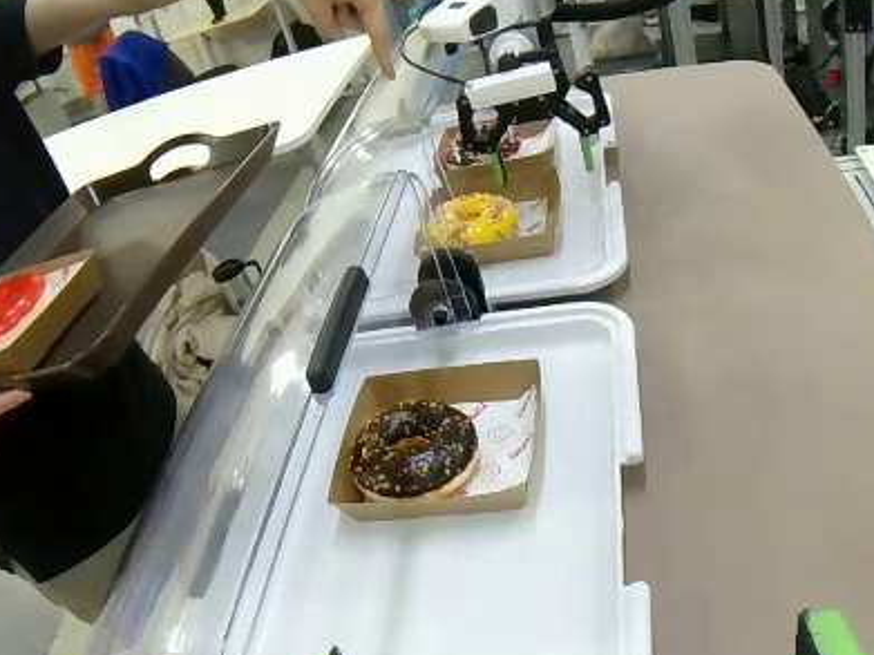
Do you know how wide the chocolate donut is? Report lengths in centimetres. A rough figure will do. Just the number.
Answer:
9
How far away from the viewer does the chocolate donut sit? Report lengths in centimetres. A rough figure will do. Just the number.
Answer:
57
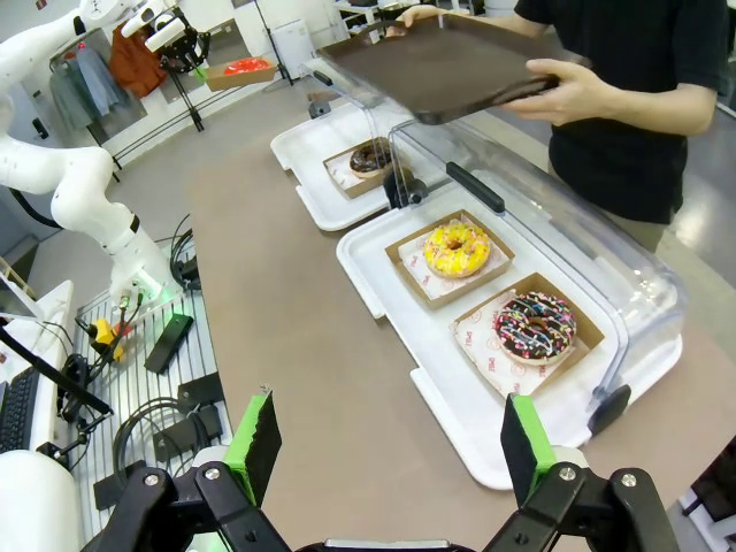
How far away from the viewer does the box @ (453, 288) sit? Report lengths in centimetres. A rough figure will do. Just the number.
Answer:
56
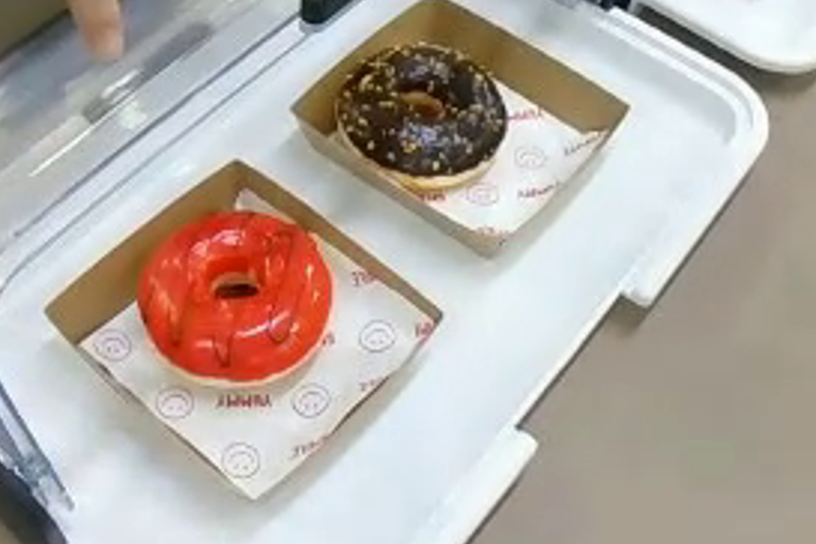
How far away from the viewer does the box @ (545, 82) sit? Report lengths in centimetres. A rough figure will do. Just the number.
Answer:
62
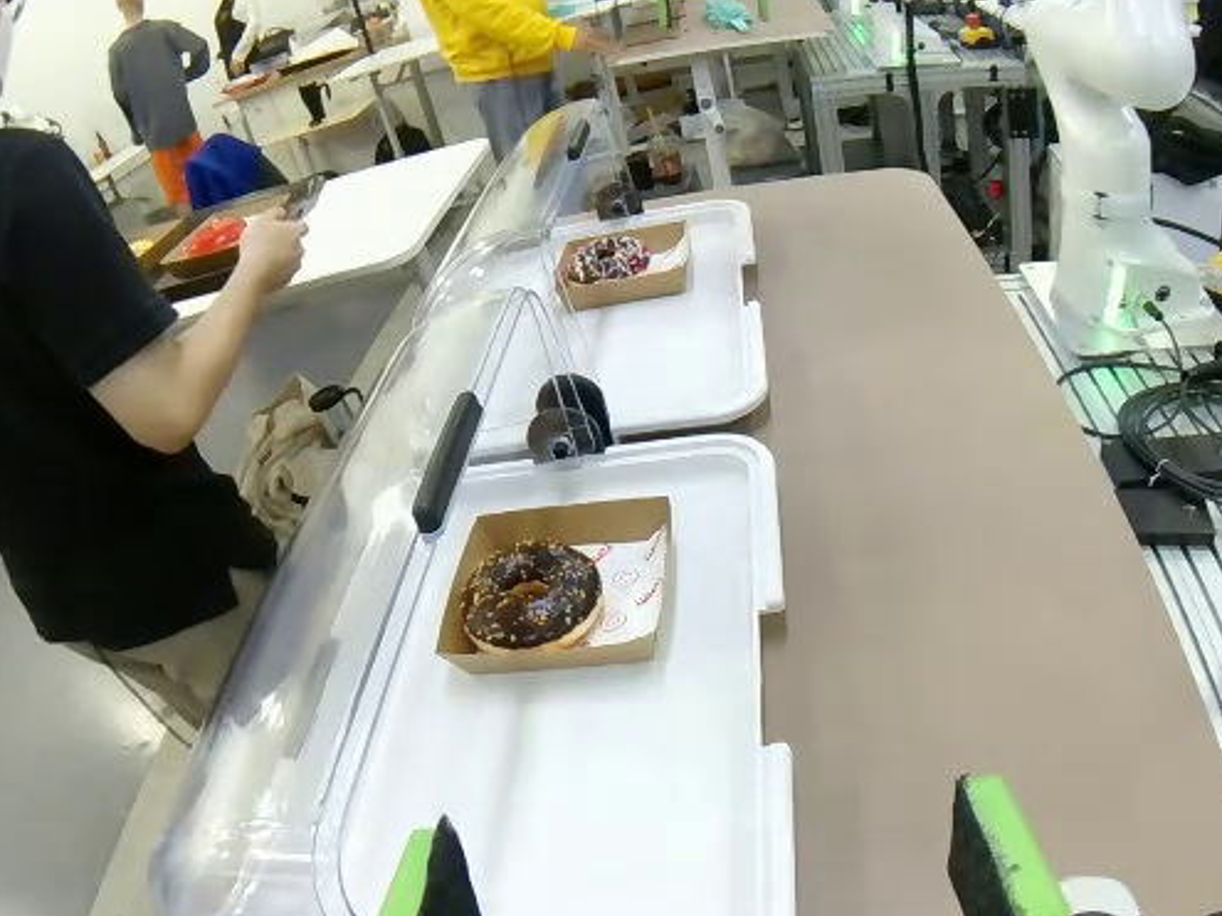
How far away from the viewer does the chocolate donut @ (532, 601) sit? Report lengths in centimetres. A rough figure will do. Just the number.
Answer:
57
